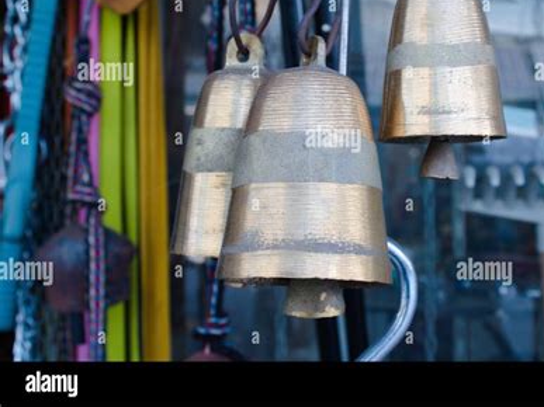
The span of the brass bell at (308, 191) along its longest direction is 15.4 cm.
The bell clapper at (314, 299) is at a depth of 76.7 cm.
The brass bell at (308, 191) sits 74.5 cm from the camera.
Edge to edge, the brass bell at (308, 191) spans 8.2 cm.
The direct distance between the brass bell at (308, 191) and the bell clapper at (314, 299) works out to 6.6 cm.
